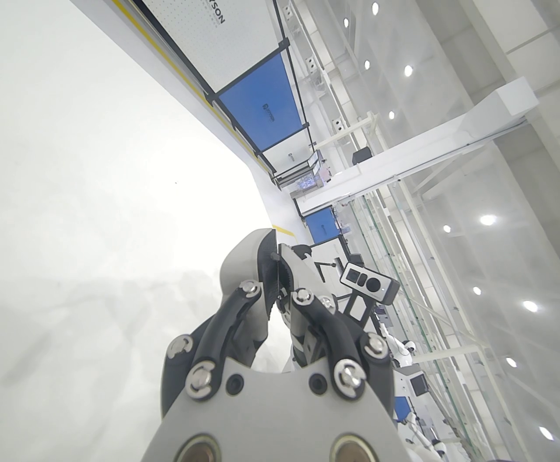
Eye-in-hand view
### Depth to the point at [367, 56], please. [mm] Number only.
4495

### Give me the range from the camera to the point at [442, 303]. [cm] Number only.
451.2

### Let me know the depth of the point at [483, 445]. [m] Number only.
3.894

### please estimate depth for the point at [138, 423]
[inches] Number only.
5.8

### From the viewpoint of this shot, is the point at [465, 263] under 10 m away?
yep

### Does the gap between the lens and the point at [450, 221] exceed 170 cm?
yep

